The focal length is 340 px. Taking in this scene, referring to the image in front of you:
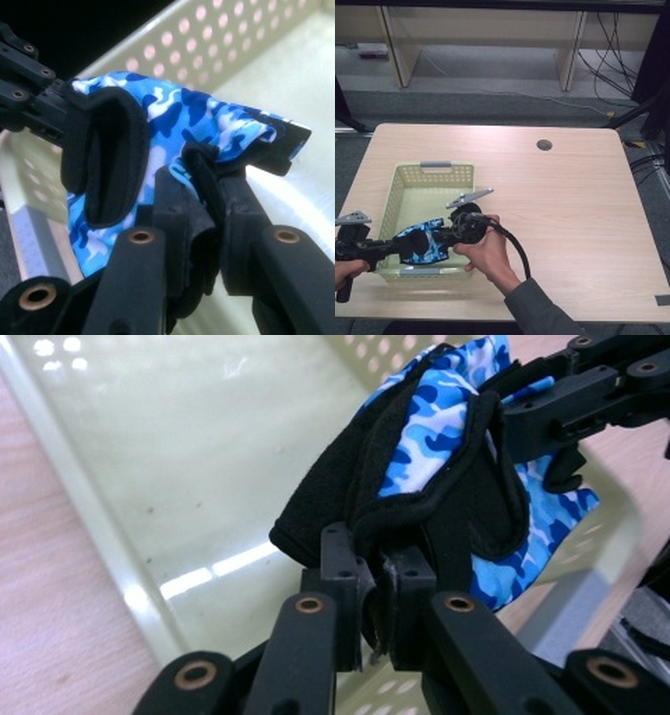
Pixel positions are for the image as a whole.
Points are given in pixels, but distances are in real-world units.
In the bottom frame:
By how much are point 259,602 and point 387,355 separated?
186mm

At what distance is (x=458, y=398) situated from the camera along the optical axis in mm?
94

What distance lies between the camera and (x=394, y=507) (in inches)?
3.43

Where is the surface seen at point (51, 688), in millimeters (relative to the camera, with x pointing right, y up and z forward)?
(-104, -60, 124)

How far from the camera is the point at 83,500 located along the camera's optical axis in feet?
0.336

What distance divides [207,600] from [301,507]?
0.081 meters

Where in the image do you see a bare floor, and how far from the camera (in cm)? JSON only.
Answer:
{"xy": [52, 597], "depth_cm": 13.7}

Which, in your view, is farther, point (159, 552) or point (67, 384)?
point (67, 384)

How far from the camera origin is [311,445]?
0.224 metres

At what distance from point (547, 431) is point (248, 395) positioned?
17.5 centimetres

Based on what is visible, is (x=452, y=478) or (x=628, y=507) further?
(x=628, y=507)

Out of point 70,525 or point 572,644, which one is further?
point 70,525

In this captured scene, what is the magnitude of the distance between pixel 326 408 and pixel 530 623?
7.36 inches

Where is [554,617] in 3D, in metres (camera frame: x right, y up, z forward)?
(0.076, -0.032, 0.119)

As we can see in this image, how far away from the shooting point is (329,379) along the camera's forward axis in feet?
0.860

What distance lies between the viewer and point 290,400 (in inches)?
9.30

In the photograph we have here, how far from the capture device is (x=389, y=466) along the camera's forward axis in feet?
0.297

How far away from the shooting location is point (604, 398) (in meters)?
0.115
